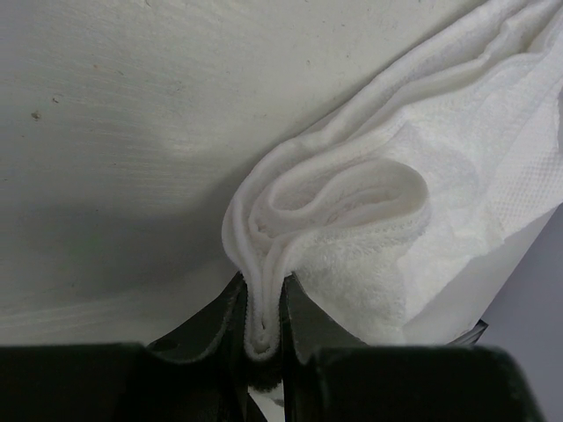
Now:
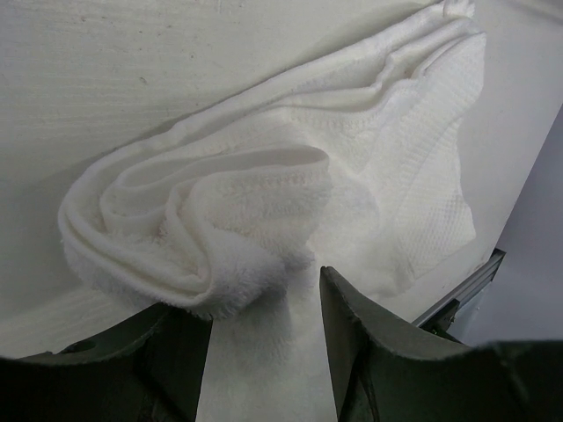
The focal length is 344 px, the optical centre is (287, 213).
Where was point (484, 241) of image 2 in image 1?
[476, 307]
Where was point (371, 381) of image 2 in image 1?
on the gripper
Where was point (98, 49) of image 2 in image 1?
[291, 26]
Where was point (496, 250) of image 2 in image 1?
[481, 321]
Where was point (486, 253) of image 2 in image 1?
[472, 321]
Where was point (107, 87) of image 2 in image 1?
[283, 60]
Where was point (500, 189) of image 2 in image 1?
[502, 260]
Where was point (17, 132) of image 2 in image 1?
[207, 74]
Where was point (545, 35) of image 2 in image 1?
out of view
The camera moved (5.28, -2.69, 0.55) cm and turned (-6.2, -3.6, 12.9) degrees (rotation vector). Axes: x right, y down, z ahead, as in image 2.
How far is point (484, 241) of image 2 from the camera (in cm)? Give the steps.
Same point in image 1: (476, 307)
Lens distortion: small
With the camera's turn undone = (476, 307) rotated by (6.2, 3.6, -12.9) degrees = (514, 224)
Shift in x = 514 − 484 = 30 px
Pixels from centre = 514 − 287 = 227 px
Depth = (focal length × move right − pixels from centre × move ahead) / shift = (344 × 5.28 − 227 × 0.55) / 30 = (1816.32 − 124.85) / 30 = 1691.47 / 30 = 56.4 cm
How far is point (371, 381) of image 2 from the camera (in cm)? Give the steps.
Same point in image 1: it moves with the camera, so can't triangulate
Estimated depth ≈ 6.6 cm
